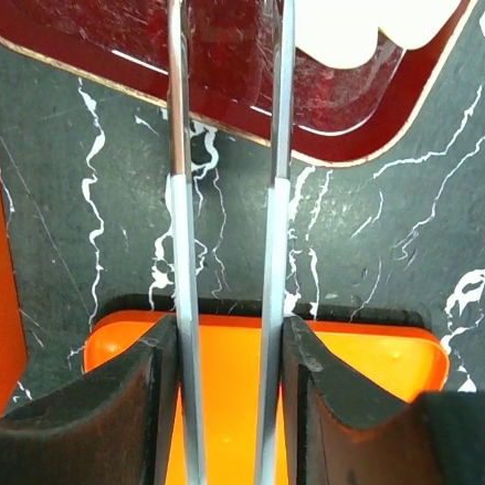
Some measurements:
Operator: Euclidean distance, fingertips → the dark red tray located at column 99, row 38? Report lengths in inches. Answer in JSON.
Robot: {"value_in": 4.6}
